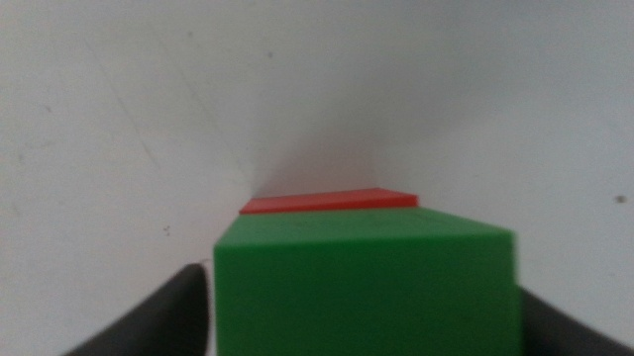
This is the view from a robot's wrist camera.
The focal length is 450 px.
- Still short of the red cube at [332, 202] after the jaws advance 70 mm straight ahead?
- No
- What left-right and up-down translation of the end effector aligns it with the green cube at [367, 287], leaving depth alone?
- Right 3 mm / up 28 mm
